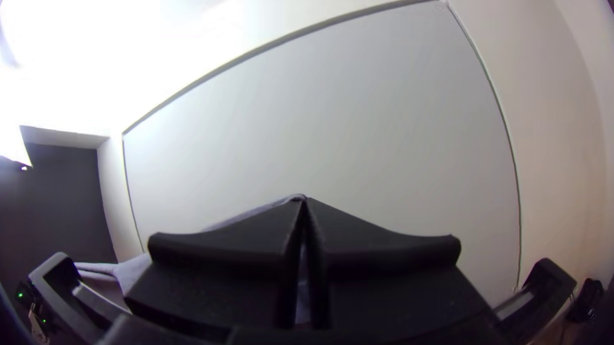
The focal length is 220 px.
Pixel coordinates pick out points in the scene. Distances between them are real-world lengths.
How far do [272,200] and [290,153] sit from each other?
178mm

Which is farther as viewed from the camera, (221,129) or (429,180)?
(221,129)

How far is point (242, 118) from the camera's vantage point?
787 mm

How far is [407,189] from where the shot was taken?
0.658 m

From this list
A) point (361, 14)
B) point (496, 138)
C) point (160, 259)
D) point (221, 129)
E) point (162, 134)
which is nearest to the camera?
point (160, 259)

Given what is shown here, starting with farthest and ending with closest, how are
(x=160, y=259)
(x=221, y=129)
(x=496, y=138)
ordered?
(x=221, y=129)
(x=496, y=138)
(x=160, y=259)

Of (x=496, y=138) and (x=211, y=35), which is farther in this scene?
(x=211, y=35)

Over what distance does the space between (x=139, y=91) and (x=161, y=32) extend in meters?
0.378

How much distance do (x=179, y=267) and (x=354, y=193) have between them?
68.6cm

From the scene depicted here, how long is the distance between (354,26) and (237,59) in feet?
1.571

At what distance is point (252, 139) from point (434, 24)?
81.0cm

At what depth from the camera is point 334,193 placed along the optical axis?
2.352ft

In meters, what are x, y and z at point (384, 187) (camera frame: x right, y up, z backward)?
(0.245, -0.052, -0.676)

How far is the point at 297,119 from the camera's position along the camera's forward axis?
73.3 cm

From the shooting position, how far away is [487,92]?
1.819ft

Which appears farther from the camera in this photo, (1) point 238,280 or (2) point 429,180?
(2) point 429,180

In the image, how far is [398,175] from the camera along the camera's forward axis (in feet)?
2.174

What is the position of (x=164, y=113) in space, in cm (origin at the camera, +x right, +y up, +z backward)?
(-70.4, 26.8, -90.6)

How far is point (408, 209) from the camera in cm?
66.1

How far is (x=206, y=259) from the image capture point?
39mm

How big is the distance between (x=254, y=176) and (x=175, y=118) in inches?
19.75

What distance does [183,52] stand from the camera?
0.867 meters

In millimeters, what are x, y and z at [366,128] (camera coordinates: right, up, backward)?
(187, 136, -679)
